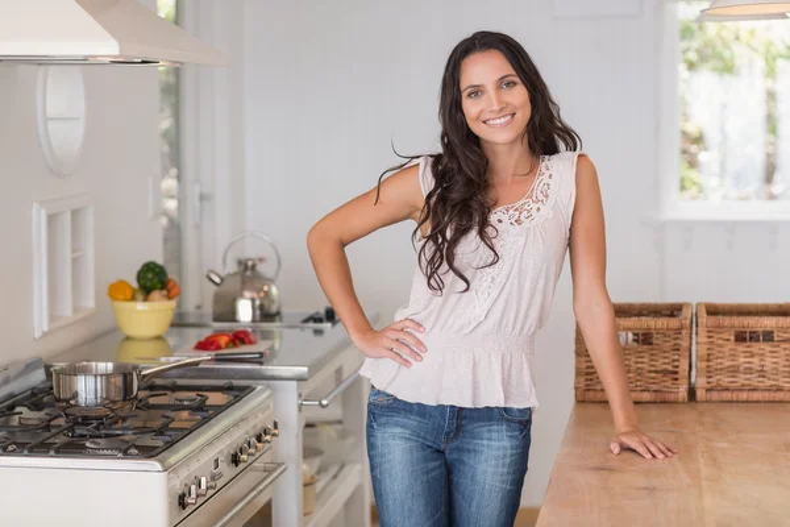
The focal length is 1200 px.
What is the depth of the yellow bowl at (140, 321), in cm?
334.2
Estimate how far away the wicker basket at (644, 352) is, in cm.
262.7
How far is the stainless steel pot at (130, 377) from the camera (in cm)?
248.4
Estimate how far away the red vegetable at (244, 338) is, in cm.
325.5
